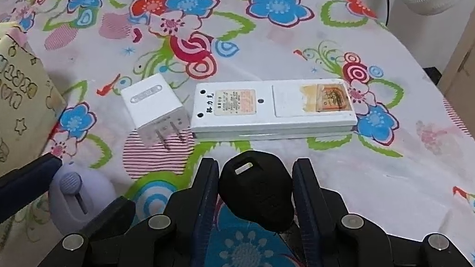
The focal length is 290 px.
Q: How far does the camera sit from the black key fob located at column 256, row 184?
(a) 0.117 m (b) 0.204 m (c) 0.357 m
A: a
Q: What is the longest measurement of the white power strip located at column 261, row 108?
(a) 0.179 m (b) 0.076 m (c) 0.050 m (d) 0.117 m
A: d
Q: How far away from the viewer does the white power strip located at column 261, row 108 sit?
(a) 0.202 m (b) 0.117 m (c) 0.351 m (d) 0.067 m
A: a
